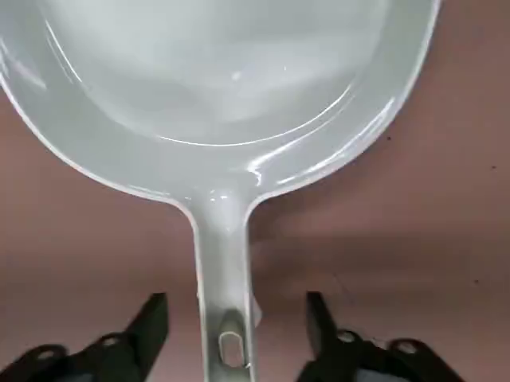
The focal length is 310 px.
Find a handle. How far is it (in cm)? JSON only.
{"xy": [218, 216], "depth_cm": 16.0}
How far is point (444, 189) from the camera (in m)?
0.23
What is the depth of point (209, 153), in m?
0.20
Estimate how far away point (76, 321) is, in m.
0.28
